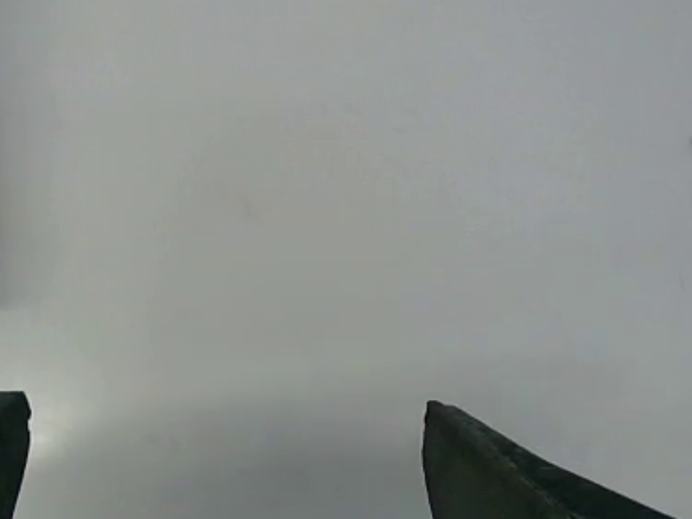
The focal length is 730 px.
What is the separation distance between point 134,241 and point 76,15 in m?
0.11

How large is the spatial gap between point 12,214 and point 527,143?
10.20 inches

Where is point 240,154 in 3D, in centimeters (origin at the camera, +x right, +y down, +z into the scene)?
(-5.0, -4.9, 34.5)

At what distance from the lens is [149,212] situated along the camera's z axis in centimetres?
32.3

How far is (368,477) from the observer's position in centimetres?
32.5

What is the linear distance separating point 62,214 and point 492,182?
0.21 m

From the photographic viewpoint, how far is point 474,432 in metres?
0.12

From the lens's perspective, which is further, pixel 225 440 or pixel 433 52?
pixel 433 52

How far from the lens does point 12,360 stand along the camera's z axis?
0.29m

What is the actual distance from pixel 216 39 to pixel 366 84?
7.7 centimetres

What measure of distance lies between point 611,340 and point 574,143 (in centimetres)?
10.6

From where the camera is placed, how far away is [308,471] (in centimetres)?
31.7

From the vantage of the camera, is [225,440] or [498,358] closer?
[225,440]

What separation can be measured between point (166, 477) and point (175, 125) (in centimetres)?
16.0

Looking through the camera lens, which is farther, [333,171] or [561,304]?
[561,304]

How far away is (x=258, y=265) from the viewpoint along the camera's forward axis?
333mm

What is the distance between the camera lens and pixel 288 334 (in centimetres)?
33.0

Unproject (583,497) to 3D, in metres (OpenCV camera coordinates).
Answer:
(0.030, 0.030, 0.094)

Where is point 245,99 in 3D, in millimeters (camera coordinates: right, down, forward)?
(-48, -76, 353)

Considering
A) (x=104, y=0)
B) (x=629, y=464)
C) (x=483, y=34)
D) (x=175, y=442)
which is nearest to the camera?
(x=175, y=442)

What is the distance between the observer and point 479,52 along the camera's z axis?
1.328 ft

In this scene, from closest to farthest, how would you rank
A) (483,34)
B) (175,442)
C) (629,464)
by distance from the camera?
(175,442)
(629,464)
(483,34)

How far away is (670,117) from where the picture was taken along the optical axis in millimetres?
437
